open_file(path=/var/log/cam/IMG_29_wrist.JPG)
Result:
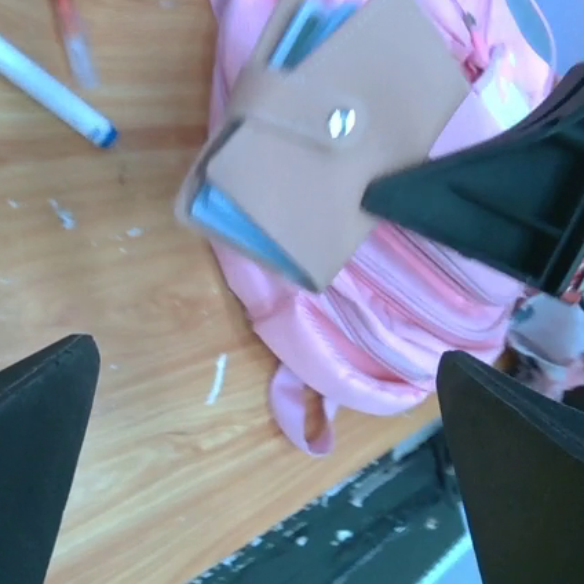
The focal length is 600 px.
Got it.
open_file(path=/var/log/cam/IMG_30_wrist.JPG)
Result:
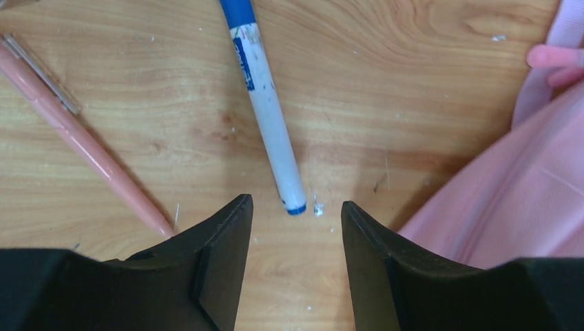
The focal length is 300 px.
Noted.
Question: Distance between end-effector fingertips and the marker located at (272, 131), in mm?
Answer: 47 millimeters

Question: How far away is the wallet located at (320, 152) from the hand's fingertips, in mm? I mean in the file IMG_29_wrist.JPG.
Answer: 105 millimeters

